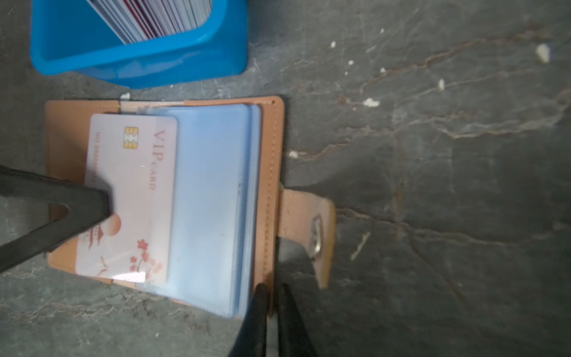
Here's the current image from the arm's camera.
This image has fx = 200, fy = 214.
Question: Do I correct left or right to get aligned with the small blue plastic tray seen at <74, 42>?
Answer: left

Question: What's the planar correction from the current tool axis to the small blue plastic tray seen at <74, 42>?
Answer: left by 3.9 inches / up by 3.9 inches

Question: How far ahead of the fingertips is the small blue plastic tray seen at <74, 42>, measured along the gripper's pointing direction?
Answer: roughly 2.0 inches

